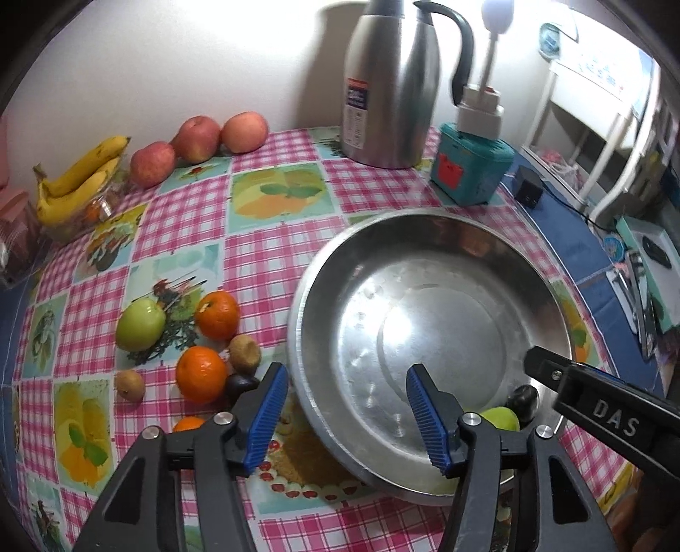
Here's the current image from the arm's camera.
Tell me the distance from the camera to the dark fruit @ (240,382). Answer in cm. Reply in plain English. Approximately 15.1 cm.
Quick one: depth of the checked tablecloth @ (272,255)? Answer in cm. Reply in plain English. Estimated at 23.2 cm.
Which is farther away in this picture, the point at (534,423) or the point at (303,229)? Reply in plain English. The point at (303,229) is further.
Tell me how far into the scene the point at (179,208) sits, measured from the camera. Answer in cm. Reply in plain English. Estimated at 26.3 cm.
